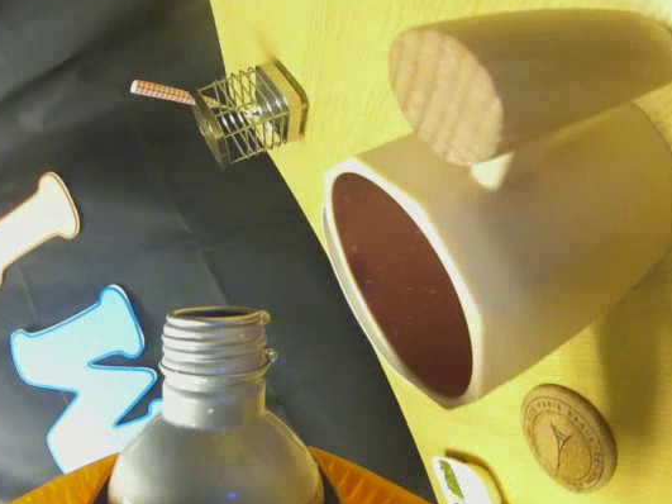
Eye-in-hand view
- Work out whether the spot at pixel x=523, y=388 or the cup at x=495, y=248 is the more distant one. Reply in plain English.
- Of the two, the spot at pixel x=523, y=388 and the cup at x=495, y=248, the farther is the spot at pixel x=523, y=388.
